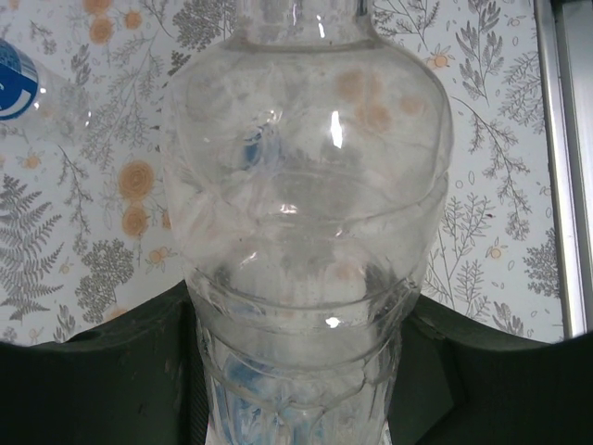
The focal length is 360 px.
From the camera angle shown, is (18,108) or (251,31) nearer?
(18,108)

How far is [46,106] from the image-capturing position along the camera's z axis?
33.2 cm

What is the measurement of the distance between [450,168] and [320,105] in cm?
13.4

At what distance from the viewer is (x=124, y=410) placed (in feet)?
0.209

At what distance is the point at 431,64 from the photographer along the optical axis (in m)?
0.316

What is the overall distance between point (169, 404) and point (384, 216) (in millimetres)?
273

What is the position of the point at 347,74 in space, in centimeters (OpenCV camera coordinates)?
(5.3, -14.4, 35.1)

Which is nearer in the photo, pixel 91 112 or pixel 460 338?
pixel 460 338

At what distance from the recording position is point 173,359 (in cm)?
8.4

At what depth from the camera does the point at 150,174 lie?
1.180 ft

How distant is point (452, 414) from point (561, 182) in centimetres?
29.9

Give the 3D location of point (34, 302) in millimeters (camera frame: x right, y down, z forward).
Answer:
(-267, 82, 371)

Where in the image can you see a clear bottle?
(306, 185)

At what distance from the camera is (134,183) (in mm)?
362

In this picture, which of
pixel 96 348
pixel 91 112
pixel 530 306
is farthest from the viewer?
pixel 91 112

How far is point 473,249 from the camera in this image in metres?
0.294

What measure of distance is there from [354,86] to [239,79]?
0.113 metres

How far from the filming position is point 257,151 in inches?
13.41
